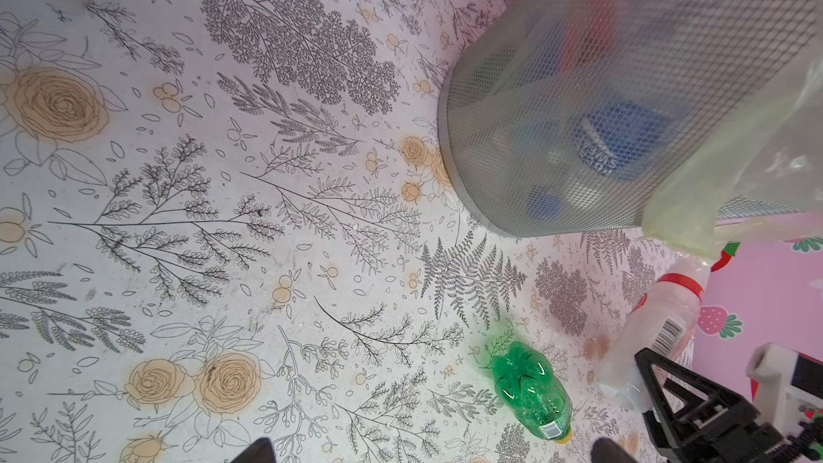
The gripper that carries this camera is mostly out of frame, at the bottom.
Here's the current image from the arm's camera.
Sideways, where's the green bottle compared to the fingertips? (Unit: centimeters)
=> The TCP must translate sideways to align with the green bottle, by 9.2 cm right.
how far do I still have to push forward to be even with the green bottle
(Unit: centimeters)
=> The axial distance from the jaws to the green bottle is 17.1 cm.
